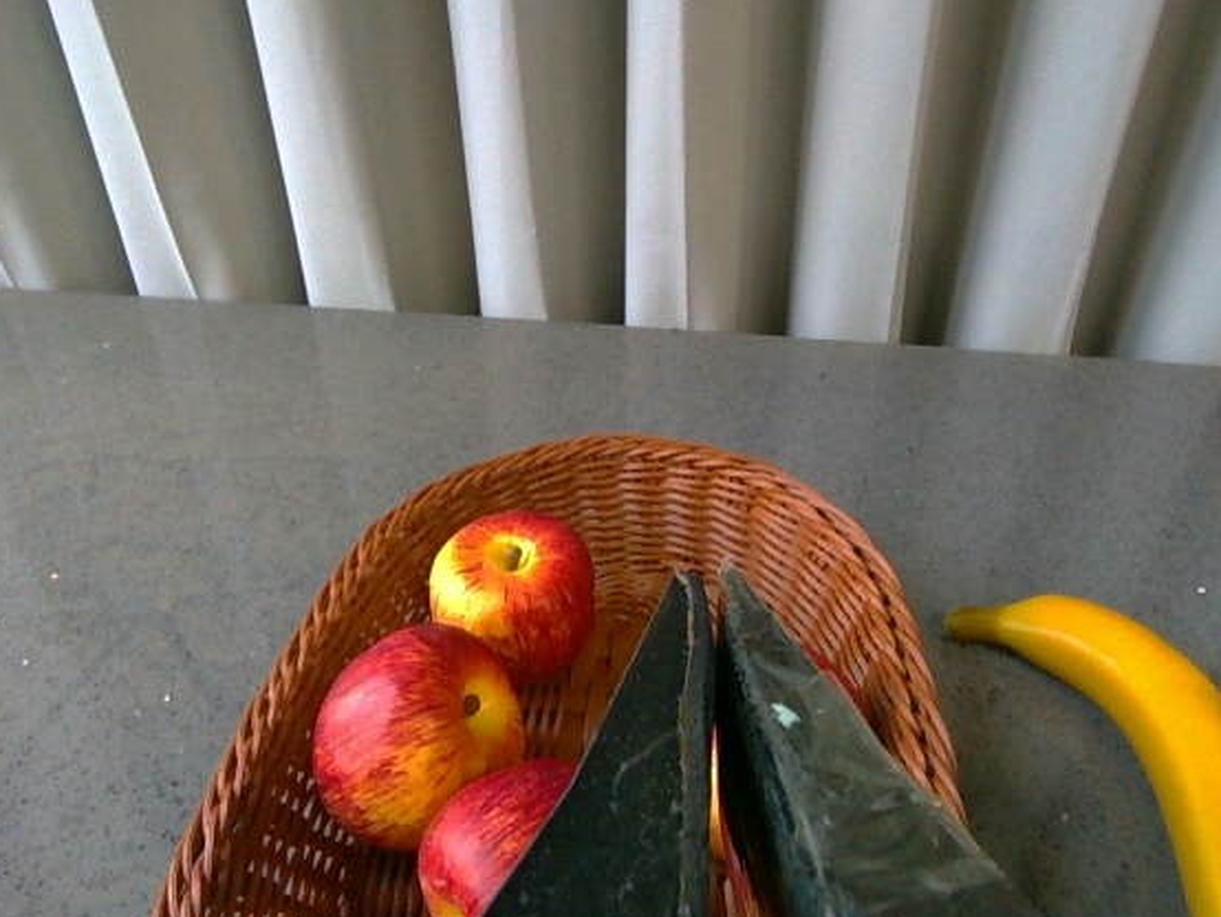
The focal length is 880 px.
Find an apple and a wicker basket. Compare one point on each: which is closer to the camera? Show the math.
Apple: at (419, 715), depth ≈ 27.6 cm
Wicker basket: at (660, 505), depth ≈ 43.7 cm
Compare the depths: 27.6 < 43.7
Closer to the camera: apple
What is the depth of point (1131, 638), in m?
0.372
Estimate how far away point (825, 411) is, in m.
0.596
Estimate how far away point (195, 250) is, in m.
0.719
